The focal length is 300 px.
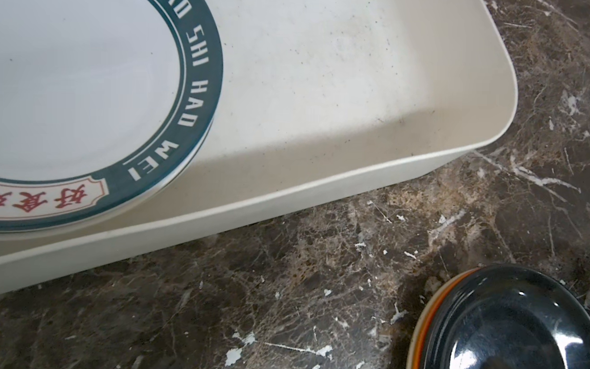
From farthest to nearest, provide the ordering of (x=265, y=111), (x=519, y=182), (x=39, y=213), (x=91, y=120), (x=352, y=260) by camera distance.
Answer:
(x=519, y=182), (x=265, y=111), (x=352, y=260), (x=91, y=120), (x=39, y=213)

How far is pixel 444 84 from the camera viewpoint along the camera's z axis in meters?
0.236

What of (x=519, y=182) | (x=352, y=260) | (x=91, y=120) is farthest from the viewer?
(x=519, y=182)

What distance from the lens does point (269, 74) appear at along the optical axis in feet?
0.782

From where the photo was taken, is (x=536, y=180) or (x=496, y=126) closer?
(x=496, y=126)

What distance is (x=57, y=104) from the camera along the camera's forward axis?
18.2 cm

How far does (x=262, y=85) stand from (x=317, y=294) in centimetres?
14.7

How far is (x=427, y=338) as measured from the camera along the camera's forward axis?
0.569 ft

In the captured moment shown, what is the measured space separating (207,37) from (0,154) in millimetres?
120

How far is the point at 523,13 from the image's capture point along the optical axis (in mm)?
326

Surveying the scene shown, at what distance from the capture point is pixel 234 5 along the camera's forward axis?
0.251 metres

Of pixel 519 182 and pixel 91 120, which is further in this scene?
pixel 519 182

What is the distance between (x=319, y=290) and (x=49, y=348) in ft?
0.485

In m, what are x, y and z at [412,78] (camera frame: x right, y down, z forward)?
(0.104, -0.087, 0.259)

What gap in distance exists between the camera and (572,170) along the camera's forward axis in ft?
0.890

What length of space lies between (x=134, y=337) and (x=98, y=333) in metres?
0.018

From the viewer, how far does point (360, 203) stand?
0.223 m

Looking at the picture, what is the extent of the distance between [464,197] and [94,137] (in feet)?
0.857

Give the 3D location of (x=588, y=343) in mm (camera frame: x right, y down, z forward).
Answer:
(207, 105, 183)

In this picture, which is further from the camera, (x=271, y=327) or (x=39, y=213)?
(x=271, y=327)

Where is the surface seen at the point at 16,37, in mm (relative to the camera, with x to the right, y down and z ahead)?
(-150, -74, 189)

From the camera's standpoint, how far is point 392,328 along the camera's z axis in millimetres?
198
